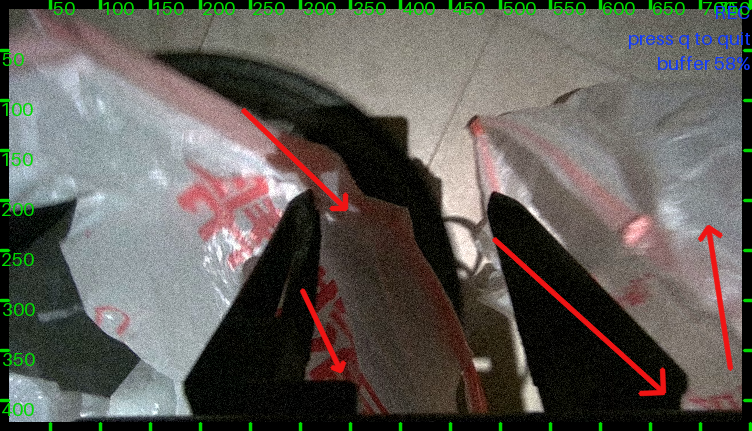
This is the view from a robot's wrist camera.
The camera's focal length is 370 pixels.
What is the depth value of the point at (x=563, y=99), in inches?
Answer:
Somewhere near 16.8 inches.
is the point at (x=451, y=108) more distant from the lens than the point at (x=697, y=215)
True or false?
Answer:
true
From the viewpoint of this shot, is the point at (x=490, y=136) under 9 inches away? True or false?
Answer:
false
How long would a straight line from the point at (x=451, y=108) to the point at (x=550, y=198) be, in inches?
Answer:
About 6.1 inches.
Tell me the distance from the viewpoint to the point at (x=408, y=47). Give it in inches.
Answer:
It's 17.0 inches away.
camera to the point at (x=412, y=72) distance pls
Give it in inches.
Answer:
Its depth is about 17.0 inches.
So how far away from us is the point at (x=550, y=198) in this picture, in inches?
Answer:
Around 16.7 inches.
